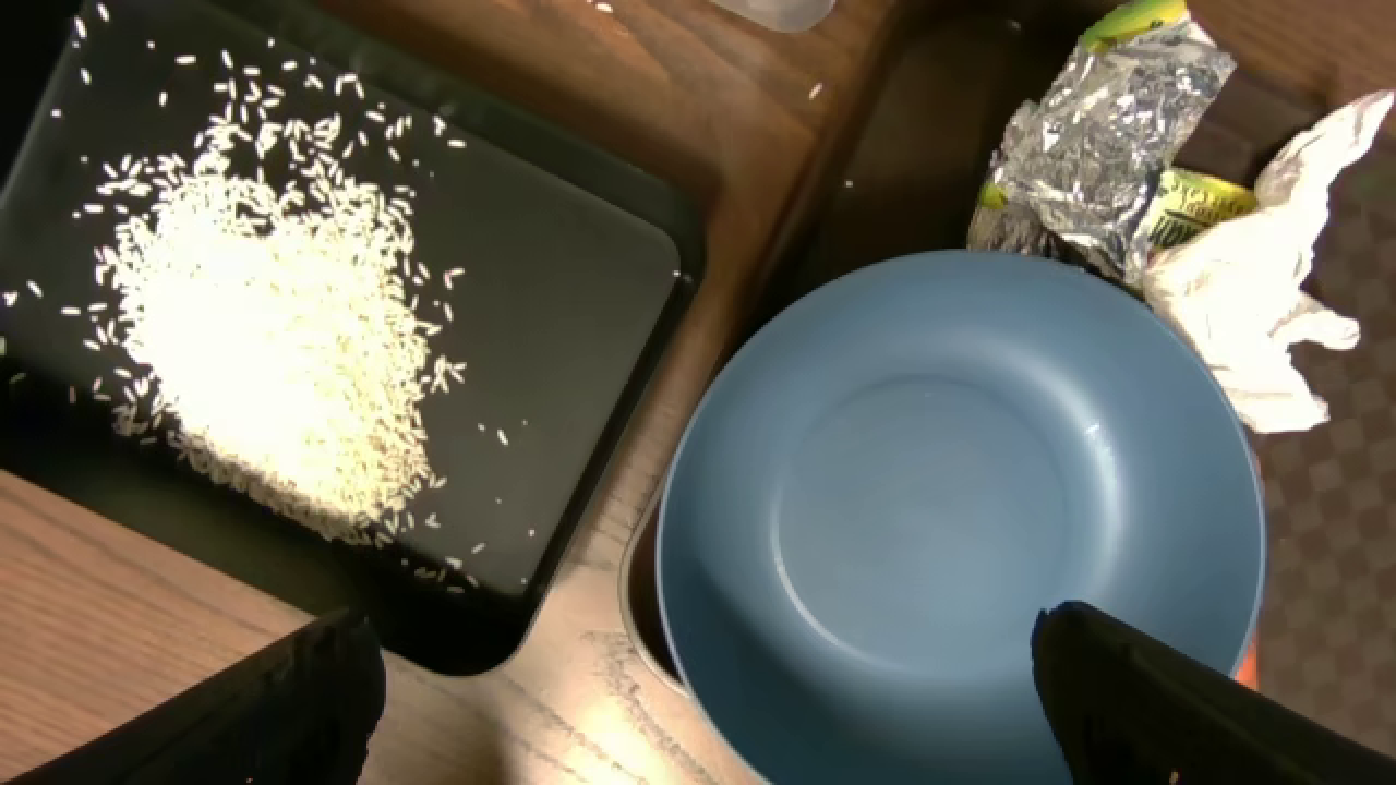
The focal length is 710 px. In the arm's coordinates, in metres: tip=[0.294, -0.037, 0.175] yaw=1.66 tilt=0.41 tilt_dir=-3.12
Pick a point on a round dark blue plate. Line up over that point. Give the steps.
Round dark blue plate: at (963, 461)
Going straight down, the gripper lands at: (688, 477)
Error right in the image ≈ 0.107 m
Error up in the image ≈ 0.000 m
Image right, in the arm's axes = (cos(yaw), sin(yaw)) = (cos(1.66), sin(1.66)) = (-0.089, 0.996)
Image up, in the arm's axes = (-sin(yaw), cos(yaw)) = (-0.996, -0.089)
Move = error right * image right + error up * image up = 0.107 * (-0.089, 0.996) + 0.000 * (-0.996, -0.089) = (-0.010, 0.107) m
New position = tip + move = (0.294, -0.037) + (-0.010, 0.107) = (0.284, 0.070) m
Distance to move = sqrt((-0.010)^2 + 0.107^2) = 0.107 m
Already lined up (within 0.02 m)? 0.107 >= 0.02, so no
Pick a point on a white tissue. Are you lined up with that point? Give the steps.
White tissue: at (1224, 282)
Going straight down, the gripper lands at: (688, 477)
Error right in the image ≈ 0.186 m
Error up in the image ≈ 0.068 m
Image right, in the arm's axes = (cos(yaw), sin(yaw)) = (cos(1.66), sin(1.66)) = (-0.089, 0.996)
Image up, in the arm's axes = (-sin(yaw), cos(yaw)) = (-0.996, -0.089)
Move = error right * image right + error up * image up = 0.186 * (-0.089, 0.996) + 0.068 * (-0.996, -0.089) = (-0.084, 0.179) m
New position = tip + move = (0.294, -0.037) + (-0.084, 0.179) = (0.210, 0.142) m
Distance to move = sqrt((-0.084)^2 + 0.179^2) = 0.198 m
Lined up (within 0.02 m)? 0.198 >= 0.02, so no
